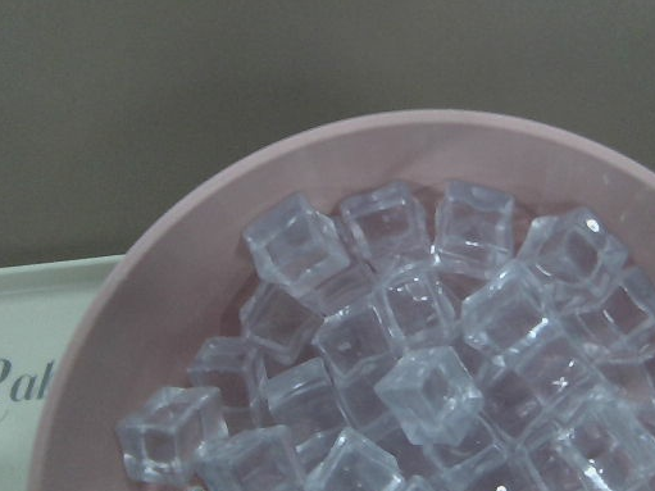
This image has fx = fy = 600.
Q: How wide should I open the fingers to get around the ice? Give it in inches. Tell me briefly.
A: My estimate is 1.0 inches.
